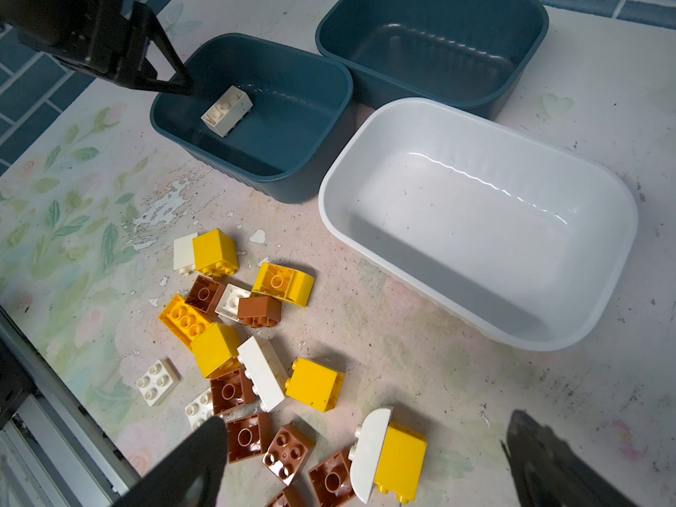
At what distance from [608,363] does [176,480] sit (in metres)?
0.31

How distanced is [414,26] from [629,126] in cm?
29.2

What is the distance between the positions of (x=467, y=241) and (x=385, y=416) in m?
0.18

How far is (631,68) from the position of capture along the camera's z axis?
0.32 m

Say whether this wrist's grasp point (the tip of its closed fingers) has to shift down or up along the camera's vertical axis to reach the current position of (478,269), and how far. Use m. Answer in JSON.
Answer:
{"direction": "up", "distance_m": 0.039}

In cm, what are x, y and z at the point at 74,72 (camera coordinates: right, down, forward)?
(-48.6, -31.3, 59.3)

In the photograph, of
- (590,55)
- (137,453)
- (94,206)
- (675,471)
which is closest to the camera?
(675,471)

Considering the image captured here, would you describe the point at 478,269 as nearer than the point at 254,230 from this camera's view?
Yes

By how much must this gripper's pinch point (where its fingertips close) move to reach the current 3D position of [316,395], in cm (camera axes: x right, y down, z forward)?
(-2.4, 5.9, 14.9)

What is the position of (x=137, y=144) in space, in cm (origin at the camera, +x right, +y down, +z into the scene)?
(-30.3, -15.4, 47.2)

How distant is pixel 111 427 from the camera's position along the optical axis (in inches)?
12.33

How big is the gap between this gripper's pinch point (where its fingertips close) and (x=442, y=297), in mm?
141

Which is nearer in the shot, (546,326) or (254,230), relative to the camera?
(546,326)

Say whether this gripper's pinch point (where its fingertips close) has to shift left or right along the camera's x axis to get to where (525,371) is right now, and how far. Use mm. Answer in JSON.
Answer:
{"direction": "right", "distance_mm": 158}

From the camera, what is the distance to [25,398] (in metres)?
0.35

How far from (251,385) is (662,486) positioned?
13.26 inches

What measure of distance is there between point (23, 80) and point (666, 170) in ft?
3.05

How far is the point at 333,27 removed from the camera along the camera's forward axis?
0.38 m

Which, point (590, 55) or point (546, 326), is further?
point (590, 55)

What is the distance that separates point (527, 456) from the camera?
7.4cm

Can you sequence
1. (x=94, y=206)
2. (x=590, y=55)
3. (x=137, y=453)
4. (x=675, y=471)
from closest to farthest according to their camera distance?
(x=675, y=471) → (x=137, y=453) → (x=590, y=55) → (x=94, y=206)

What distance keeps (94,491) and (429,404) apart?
1.102ft

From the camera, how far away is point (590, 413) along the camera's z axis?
21.2 cm

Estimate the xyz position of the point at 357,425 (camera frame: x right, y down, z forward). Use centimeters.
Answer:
(1.8, 14.6, 25.3)

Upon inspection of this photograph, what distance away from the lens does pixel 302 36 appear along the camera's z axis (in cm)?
47.5

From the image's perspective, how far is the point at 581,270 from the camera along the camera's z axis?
0.24 meters

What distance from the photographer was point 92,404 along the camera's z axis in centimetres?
32.8
